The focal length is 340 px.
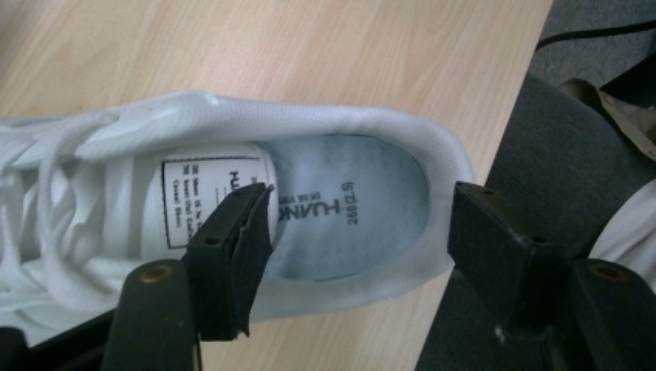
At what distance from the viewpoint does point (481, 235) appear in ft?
0.285

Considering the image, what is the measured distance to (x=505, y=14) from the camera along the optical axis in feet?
0.753

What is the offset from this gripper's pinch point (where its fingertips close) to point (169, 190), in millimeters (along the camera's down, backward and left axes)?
(-5, -19, 73)

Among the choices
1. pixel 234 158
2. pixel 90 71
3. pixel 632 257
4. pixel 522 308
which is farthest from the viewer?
pixel 632 257

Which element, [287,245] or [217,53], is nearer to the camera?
[287,245]

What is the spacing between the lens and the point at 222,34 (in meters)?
0.200

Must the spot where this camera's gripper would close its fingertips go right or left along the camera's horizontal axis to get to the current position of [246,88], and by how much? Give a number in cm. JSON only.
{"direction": "left", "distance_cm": 5.8}

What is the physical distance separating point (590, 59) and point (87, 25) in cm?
143.0

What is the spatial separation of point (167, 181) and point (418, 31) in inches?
7.07

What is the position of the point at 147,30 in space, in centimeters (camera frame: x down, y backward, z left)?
(-9.1, -19.5, 10.5)

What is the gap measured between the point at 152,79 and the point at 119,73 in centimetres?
1.8

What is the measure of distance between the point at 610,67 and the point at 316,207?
1440mm

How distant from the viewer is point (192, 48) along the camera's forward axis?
0.197 metres

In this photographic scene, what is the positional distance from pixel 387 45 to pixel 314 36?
0.047m

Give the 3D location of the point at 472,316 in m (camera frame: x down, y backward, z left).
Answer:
(0.124, -0.317, -0.137)

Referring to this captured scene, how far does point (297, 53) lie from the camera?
0.676 ft

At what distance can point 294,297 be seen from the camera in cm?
14.5

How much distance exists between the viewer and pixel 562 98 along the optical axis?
349 millimetres

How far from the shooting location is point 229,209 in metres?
0.088

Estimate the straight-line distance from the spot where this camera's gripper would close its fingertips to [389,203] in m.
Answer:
0.054

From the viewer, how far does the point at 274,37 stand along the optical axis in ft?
0.671

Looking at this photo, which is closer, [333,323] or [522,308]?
[522,308]

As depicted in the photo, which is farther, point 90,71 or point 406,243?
point 90,71

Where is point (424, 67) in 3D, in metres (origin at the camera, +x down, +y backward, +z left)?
(-0.077, -0.218, -0.063)

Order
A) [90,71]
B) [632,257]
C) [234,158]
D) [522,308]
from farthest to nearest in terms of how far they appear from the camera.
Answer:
[632,257] → [90,71] → [234,158] → [522,308]

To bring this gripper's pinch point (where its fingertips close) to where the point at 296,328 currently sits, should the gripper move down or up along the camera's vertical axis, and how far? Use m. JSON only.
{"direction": "down", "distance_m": 0.076}
